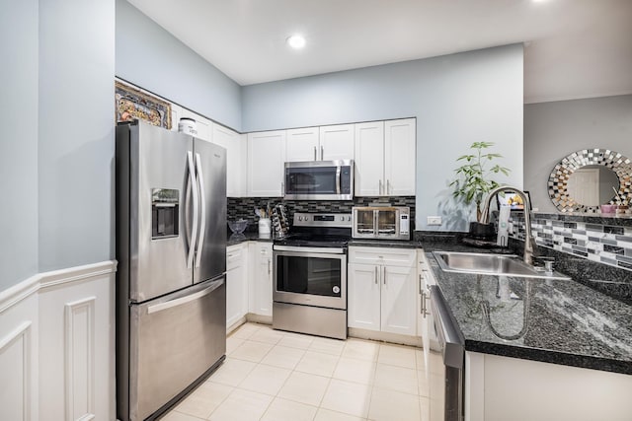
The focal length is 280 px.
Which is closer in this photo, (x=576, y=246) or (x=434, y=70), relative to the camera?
(x=576, y=246)

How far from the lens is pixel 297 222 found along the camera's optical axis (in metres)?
3.43

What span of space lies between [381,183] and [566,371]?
7.60ft

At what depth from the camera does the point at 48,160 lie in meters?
1.28

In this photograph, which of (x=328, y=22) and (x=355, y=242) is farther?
(x=355, y=242)

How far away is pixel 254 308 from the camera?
9.82 ft

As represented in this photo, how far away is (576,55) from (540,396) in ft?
11.3

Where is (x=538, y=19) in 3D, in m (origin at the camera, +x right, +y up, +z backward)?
(1.75, 1.50, -2.20)

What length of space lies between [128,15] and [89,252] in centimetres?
174

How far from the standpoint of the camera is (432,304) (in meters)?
1.30

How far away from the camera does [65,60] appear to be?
1.35 meters

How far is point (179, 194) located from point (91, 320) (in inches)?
31.7

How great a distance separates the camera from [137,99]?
6.96 feet

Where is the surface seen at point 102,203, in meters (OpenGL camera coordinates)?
(-1.16, 0.04, -1.51)

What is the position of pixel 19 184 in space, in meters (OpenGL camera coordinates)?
(-1.18, 0.10, -1.12)

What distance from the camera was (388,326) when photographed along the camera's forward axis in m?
2.60

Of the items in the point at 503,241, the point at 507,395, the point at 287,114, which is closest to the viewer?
the point at 507,395

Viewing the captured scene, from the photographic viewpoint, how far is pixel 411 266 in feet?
8.33

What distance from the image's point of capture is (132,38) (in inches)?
81.1

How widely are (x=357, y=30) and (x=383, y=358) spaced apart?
2.77 meters

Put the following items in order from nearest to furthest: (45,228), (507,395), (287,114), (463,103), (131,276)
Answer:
(507,395)
(45,228)
(131,276)
(463,103)
(287,114)

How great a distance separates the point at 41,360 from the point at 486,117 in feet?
11.5

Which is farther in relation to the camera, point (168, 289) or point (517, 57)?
point (517, 57)
